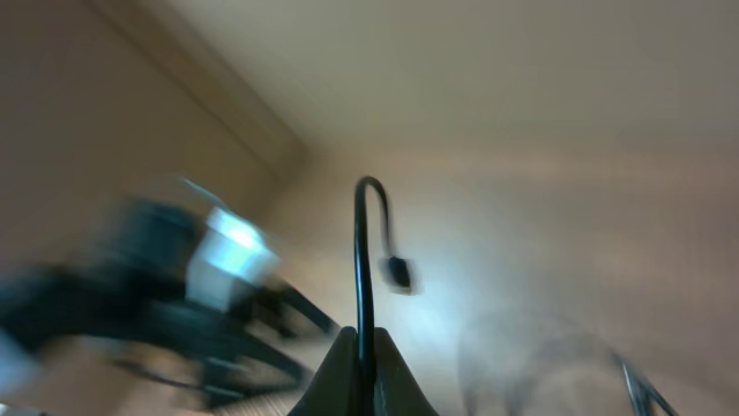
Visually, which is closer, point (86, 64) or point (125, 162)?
point (86, 64)

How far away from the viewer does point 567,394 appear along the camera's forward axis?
1.212 ft

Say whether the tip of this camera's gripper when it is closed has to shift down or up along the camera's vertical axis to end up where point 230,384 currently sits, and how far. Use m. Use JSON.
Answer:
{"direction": "down", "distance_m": 0.095}

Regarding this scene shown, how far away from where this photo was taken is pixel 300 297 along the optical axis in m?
0.381

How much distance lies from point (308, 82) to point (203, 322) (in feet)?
1.883

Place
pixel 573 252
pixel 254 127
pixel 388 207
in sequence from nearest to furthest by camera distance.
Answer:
pixel 573 252
pixel 388 207
pixel 254 127

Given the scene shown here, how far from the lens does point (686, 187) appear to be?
416 millimetres

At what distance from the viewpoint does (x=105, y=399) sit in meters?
0.784

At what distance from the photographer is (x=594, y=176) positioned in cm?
48.8

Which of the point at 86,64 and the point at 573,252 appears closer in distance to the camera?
the point at 573,252

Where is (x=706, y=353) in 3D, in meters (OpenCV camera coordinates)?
(0.304, 0.130, 0.331)

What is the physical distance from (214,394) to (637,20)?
49.3 cm

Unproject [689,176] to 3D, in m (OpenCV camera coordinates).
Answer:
(0.369, -0.035, 0.422)

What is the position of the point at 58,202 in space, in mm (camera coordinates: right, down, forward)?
(-560, -8, 675)

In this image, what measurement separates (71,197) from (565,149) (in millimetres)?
849

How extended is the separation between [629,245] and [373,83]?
17.73 inches

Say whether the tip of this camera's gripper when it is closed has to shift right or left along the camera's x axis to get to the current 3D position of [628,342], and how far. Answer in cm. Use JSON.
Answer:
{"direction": "right", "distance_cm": 26.0}

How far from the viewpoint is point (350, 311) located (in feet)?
1.933

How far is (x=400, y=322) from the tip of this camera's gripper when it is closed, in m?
0.452

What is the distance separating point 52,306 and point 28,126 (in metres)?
0.536

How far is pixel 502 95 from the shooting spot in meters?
0.526

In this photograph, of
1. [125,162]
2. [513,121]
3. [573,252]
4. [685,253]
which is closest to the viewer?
[685,253]

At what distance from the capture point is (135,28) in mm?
717

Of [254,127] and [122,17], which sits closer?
[122,17]

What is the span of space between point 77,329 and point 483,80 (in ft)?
1.729

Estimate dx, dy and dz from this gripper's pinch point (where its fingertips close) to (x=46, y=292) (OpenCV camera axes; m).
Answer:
(-0.235, 0.028, 0.179)

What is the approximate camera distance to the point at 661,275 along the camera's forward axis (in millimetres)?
383
